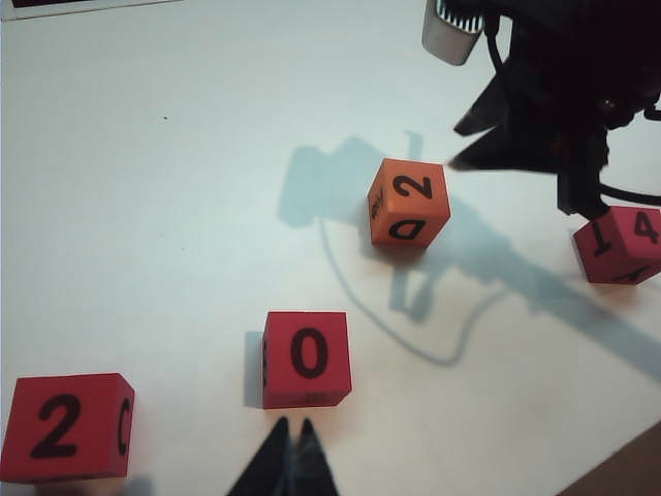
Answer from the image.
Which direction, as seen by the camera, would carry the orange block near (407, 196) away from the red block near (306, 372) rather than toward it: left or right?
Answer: Right
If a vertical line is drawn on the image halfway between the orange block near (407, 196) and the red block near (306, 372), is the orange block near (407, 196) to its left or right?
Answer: Right
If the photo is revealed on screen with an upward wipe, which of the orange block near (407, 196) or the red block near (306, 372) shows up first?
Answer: The red block
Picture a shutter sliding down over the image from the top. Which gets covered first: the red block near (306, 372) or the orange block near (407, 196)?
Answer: The orange block
